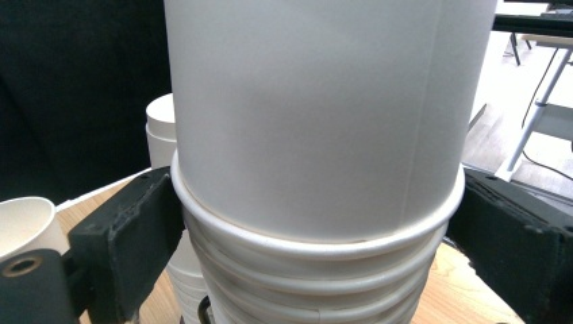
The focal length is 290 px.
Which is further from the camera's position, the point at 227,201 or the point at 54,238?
the point at 54,238

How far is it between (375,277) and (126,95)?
125.3cm

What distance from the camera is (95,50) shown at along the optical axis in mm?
987

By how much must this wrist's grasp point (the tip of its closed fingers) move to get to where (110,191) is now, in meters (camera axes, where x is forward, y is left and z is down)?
(0.369, 0.299, 0.042)

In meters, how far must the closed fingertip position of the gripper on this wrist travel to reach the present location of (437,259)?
0.330

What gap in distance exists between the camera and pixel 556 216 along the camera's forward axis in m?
0.065

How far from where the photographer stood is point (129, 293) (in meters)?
0.066

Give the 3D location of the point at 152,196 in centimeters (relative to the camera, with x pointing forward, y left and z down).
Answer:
(7.4, 3.4, 0.9)

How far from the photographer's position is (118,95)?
1.093 m

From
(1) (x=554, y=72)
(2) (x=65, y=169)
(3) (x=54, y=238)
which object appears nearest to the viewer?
(3) (x=54, y=238)

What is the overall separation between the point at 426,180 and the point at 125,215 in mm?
65

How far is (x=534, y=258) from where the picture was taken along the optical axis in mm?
64

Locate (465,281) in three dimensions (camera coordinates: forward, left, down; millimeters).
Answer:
(339, -209, 140)

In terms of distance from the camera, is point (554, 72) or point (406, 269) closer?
point (406, 269)

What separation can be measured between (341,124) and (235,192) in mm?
25

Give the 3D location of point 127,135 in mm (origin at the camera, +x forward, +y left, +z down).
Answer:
(1176, 636, -104)

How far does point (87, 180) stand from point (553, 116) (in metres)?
2.002

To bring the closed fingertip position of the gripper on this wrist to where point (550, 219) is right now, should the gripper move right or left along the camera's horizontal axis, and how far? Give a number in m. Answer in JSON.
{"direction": "right", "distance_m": 0.050}

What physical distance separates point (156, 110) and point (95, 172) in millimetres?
1195

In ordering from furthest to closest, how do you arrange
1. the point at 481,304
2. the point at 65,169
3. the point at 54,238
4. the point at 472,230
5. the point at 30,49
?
the point at 65,169 > the point at 30,49 > the point at 481,304 > the point at 54,238 > the point at 472,230

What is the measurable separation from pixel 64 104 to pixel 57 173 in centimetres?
26.0

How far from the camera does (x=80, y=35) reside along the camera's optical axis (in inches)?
37.10

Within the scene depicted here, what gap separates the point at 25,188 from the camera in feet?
3.342

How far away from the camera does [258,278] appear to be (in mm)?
63

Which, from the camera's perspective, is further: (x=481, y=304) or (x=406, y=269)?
(x=481, y=304)

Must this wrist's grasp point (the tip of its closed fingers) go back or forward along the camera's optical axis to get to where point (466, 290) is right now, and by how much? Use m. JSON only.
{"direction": "forward", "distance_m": 0.216}

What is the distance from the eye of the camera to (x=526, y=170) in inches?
60.80
